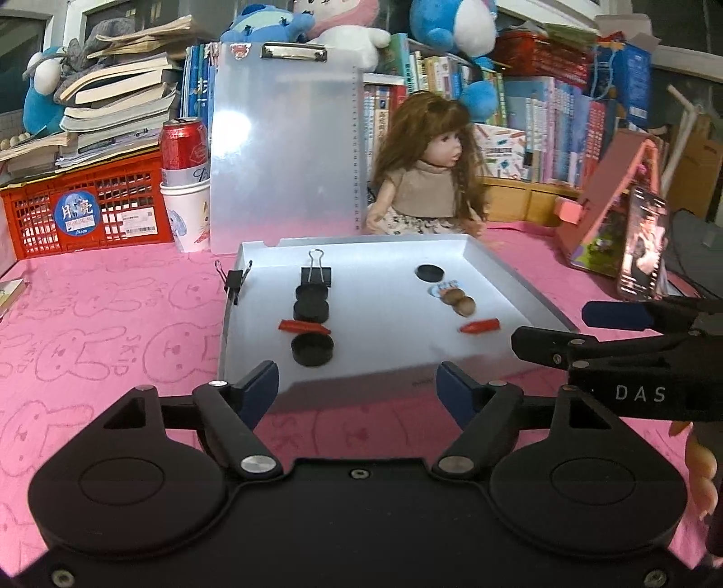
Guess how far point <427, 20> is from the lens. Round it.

about 46 cm

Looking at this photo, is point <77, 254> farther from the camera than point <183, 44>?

yes

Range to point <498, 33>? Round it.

about 55 cm

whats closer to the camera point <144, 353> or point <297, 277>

point <144, 353>

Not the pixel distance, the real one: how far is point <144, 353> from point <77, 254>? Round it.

about 33 cm

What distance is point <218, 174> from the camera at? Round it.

about 41 cm

